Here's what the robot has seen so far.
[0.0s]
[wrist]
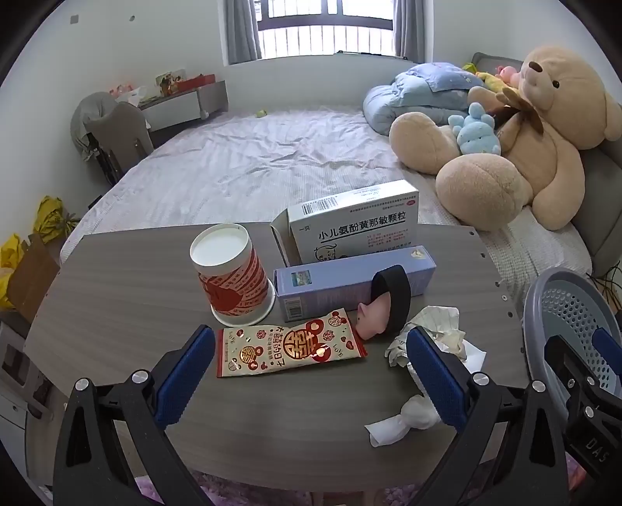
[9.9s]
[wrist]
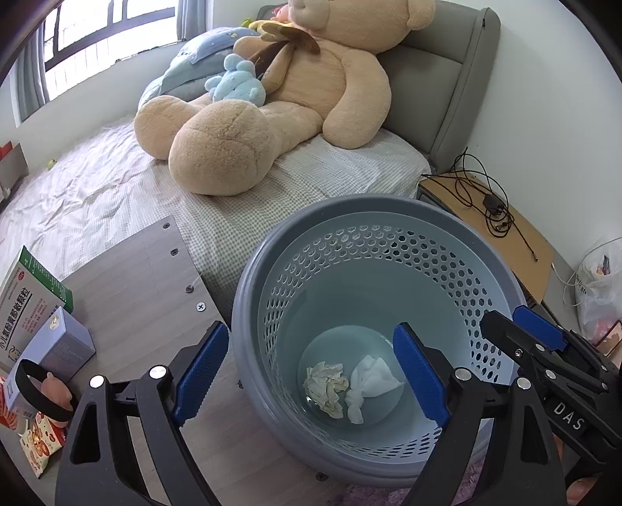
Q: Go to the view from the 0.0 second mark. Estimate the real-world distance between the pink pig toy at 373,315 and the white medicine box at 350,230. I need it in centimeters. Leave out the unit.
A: 7.9
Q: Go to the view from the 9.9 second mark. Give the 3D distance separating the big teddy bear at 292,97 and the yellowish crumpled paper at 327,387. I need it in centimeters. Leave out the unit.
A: 74.4
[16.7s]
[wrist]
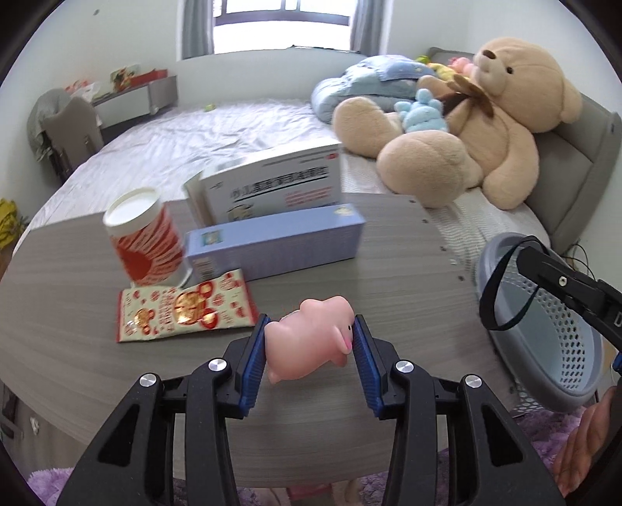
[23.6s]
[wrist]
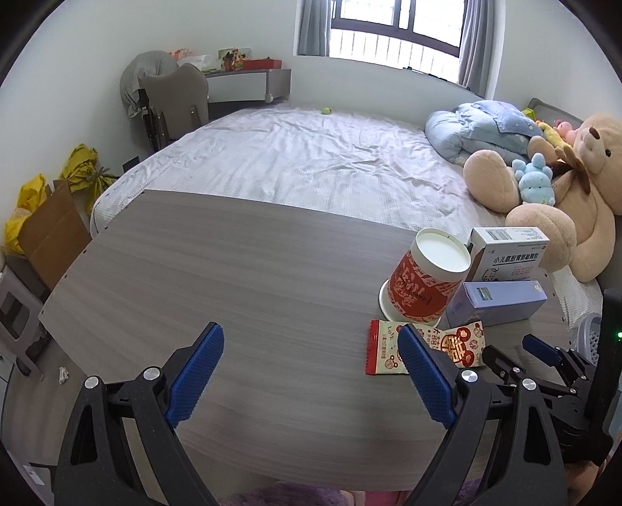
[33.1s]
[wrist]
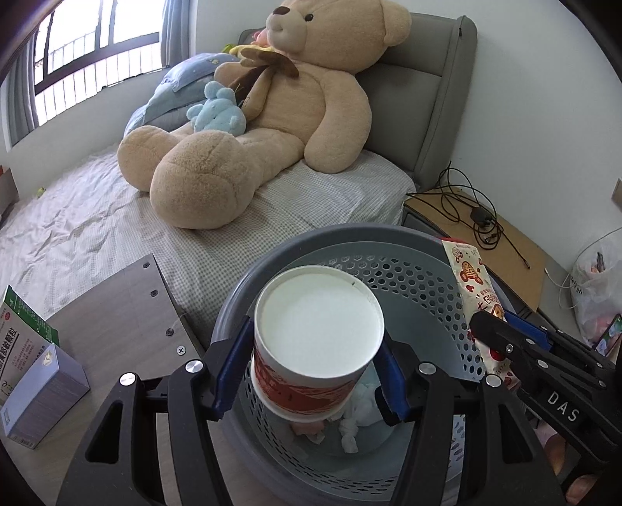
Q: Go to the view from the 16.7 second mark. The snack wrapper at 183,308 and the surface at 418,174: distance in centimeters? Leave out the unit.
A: 43.9
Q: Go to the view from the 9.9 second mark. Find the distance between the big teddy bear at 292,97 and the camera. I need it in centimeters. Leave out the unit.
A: 60.1
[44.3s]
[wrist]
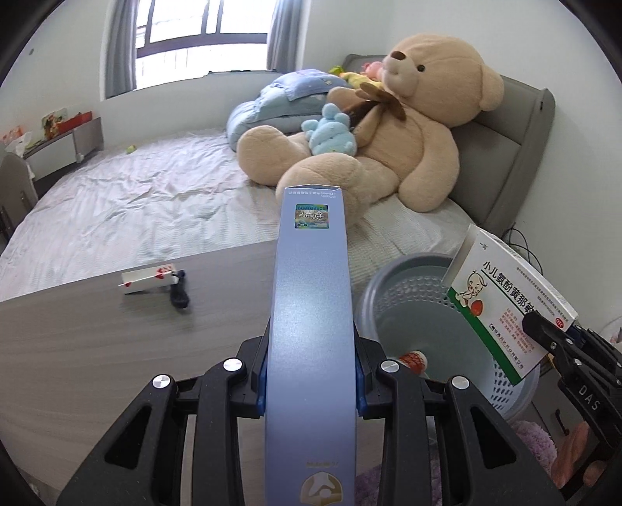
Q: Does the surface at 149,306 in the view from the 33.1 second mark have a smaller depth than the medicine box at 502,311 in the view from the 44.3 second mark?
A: no
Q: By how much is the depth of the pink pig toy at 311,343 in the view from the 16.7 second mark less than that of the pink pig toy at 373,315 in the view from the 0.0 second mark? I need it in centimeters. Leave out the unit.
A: 9.7
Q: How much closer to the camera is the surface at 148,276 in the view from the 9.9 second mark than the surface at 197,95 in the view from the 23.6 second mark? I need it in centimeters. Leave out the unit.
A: 74.9
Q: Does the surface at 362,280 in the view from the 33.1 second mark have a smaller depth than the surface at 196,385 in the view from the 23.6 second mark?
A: no
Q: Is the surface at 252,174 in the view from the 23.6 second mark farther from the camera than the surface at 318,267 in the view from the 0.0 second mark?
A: yes
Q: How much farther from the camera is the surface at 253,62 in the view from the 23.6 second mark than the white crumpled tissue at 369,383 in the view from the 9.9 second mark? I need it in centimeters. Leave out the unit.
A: 78.4
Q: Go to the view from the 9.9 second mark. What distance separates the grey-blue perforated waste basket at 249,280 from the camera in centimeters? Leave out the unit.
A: 16.7
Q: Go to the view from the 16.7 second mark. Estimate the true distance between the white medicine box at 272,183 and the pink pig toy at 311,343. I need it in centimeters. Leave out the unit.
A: 14.5
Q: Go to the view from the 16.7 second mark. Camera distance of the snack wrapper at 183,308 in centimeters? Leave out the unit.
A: 16.2
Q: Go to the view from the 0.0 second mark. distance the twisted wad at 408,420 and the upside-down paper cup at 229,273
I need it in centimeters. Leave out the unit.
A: 18.1
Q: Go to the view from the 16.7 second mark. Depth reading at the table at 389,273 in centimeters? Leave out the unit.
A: 22.2
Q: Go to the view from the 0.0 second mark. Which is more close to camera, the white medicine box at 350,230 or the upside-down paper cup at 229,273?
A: upside-down paper cup
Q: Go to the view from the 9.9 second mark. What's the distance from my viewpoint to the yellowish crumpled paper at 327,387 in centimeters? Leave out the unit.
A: 32.2
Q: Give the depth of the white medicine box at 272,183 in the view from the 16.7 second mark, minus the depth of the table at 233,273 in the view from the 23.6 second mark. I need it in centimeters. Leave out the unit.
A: -5.1
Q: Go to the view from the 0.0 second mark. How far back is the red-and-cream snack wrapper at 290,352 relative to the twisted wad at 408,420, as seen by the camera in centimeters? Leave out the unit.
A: 4.5
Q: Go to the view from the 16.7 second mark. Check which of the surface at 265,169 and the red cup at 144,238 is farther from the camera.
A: surface at 265,169
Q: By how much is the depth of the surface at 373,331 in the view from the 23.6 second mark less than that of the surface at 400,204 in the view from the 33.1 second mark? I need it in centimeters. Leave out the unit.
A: 42.1
